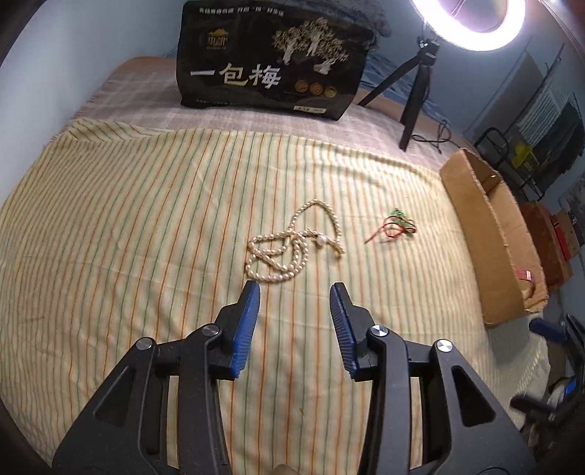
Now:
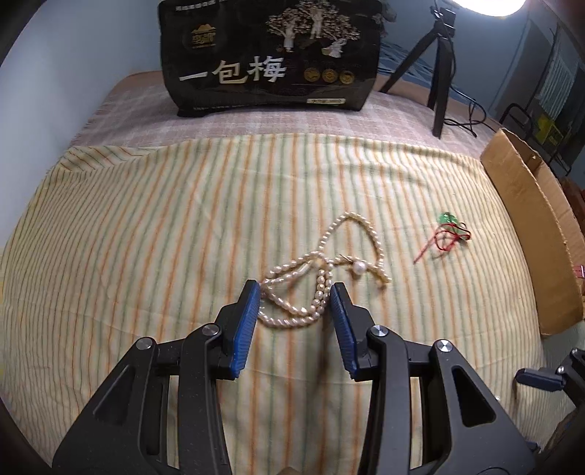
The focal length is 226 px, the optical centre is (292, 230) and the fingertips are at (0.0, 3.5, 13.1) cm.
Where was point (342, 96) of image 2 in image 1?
[324, 107]
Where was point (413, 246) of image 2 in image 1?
[365, 231]
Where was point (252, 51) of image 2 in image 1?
[256, 59]
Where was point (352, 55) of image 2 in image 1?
[338, 74]
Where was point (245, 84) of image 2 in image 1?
[245, 87]
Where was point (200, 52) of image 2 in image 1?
[212, 52]
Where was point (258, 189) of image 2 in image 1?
[248, 174]
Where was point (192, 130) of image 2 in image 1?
[195, 120]
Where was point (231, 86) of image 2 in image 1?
[233, 87]
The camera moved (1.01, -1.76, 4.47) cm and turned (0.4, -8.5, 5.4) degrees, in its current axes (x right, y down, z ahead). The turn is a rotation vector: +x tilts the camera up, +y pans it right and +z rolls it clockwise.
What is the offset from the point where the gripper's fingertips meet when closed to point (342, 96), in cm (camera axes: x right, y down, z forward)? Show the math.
Same point in image 1: (324, 107)
Lens distortion: too large to triangulate
Estimated depth ≈ 22.5 cm
Right of the camera ≈ 5.8 cm
Down from the camera ≈ -15.6 cm
Offset = (right, down, depth) − fingertips = (5.8, -15.6, 22.5) − (0.0, 3.5, 13.1) = (5.8, -19.1, 9.4) cm
Would the fingertips close on that exact spot? no
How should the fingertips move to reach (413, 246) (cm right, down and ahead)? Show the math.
Same point in image 1: (365, 231)
Lens distortion: too large to triangulate
Estimated depth ≈ 14.5 cm
Right of the camera ≈ 8.6 cm
Down from the camera ≈ 1.1 cm
Offset = (right, down, depth) − fingertips = (8.6, 1.1, 14.5) − (0.0, 3.5, 13.1) = (8.6, -2.4, 1.4) cm
Would the fingertips close on that exact spot? no
